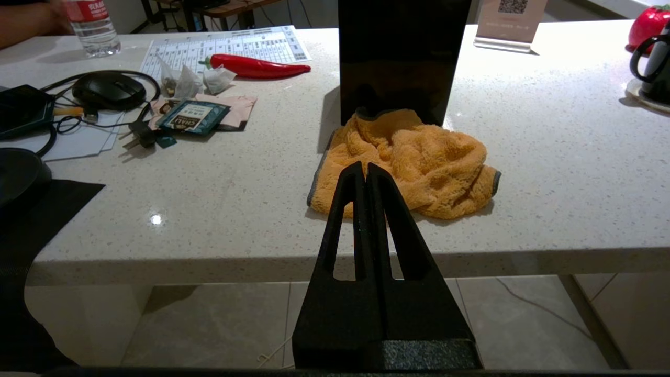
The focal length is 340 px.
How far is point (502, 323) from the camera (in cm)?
107.5
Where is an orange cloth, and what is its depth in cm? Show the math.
Pixel: (413, 159)
Edge pixels: (321, 159), (492, 167)
Span in the image = sqrt((492 - 321)^2 + (167 - 159)^2) = 171 px
Real span: about 17.6 cm
Distance from the camera = focal length * real span / span in the image = 340 * 17.6 / 171 = 35.0 cm
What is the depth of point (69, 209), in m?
0.34
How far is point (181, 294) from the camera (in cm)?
117.5
